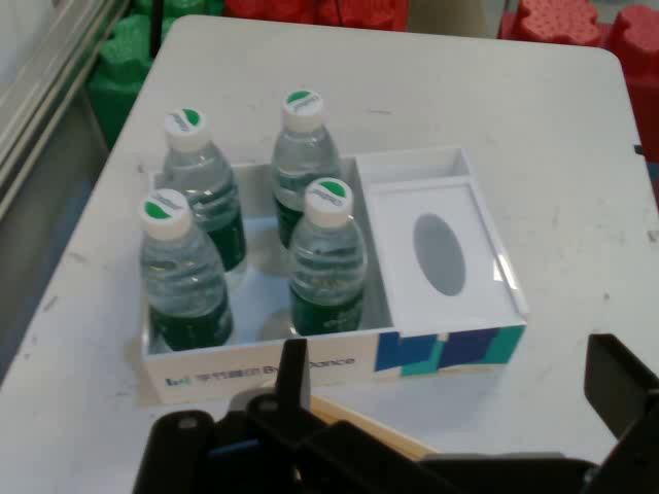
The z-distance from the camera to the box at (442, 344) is 19.7 inches.
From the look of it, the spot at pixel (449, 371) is 21.2 inches from the camera.
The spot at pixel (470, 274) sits 20.1 inches from the camera.
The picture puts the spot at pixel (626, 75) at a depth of 37.3 inches.
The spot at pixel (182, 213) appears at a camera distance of 15.9 inches.
